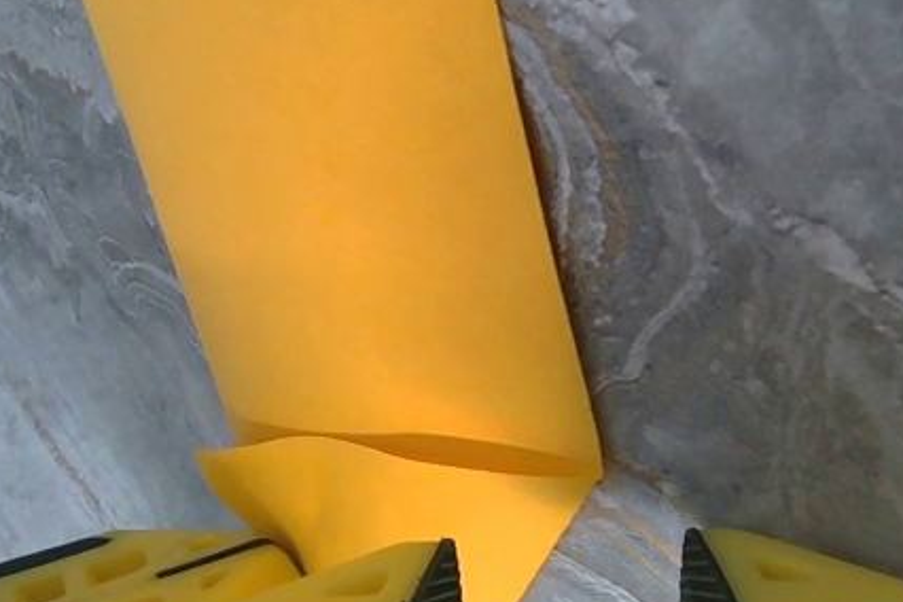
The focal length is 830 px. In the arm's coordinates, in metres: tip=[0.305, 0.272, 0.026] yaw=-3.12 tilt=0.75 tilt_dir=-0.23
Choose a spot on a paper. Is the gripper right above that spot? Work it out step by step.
Paper: pixel (323, 130)
Spot straight below the gripper: (630, 528)
Error right in the image: about -0.051 m
Error up in the image: about 0.046 m
Image right, in the arm's axes = (cos(yaw), sin(yaw)) = (cos(-3.12), sin(-3.12)) = (-1.000, -0.022)
Image up, in the arm's axes = (-sin(yaw), cos(yaw)) = (0.022, -1.000)
Move = error right * image right + error up * image up = -0.051 * (-1.000, -0.022) + 0.046 * (0.022, -1.000) = (0.052, -0.045) m
New position = tip + move = (0.305, 0.272) + (0.052, -0.045) = (0.357, 0.227) m
Distance to move = sqrt(0.052^2 + (-0.045)^2) = 0.069 m
Lined up (within 0.02 m)? 0.069 >= 0.02, so no
